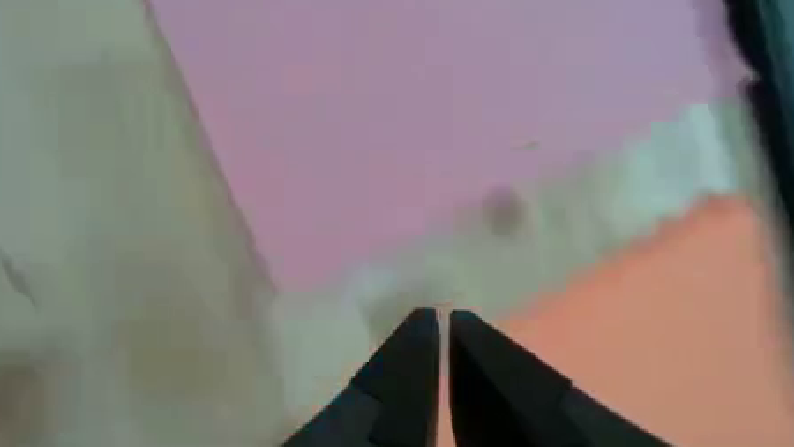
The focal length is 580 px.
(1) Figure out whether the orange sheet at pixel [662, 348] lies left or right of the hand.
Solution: Right
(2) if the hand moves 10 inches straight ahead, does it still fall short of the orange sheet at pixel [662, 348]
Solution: No
